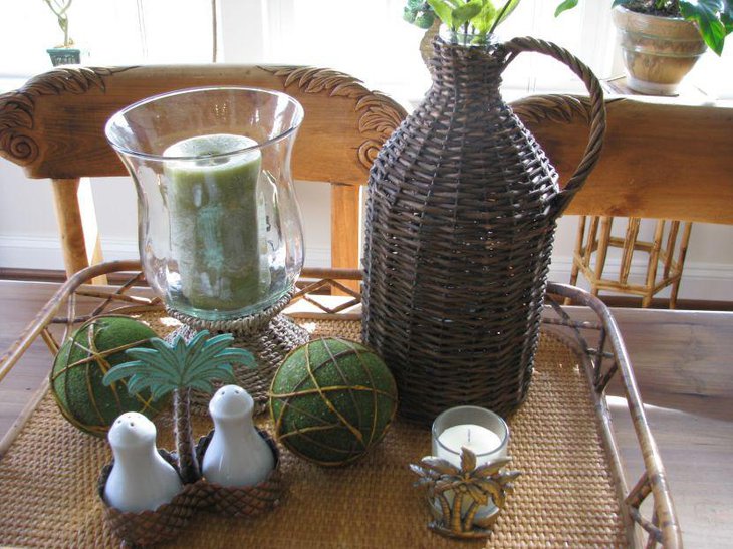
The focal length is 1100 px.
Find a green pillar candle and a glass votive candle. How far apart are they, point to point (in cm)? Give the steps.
Green pillar candle: at (216, 222), depth ~ 85.4 cm
Glass votive candle: at (473, 439), depth ~ 84.7 cm
Difference across the image ~ 26.0 cm
Depth difference = 85.4 - 84.7 = 0.7 cm
Straight-line distance = sqrt(difference across the image**2 + depth difference**2) = sqrt(26.0**2 + 0.7**2) = 26.0 cm
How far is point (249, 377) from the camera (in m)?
0.945
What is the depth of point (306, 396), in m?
0.843
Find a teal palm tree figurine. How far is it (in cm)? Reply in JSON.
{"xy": [181, 380], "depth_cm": 79.0}
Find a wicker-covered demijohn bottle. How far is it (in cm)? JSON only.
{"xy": [466, 236], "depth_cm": 83.3}
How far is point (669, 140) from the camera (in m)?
1.154
